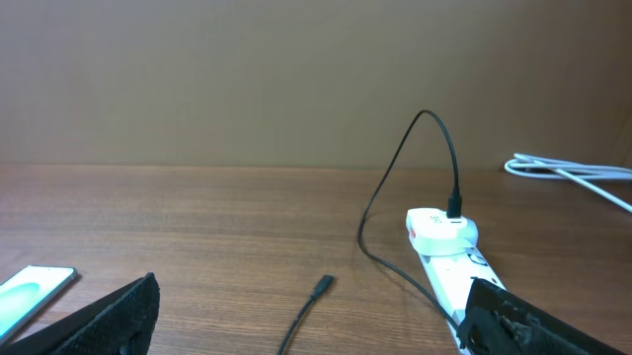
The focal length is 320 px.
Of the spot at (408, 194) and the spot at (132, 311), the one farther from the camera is the spot at (408, 194).
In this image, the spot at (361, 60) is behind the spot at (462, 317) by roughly 10.5in.
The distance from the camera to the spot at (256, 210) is 19.5in.
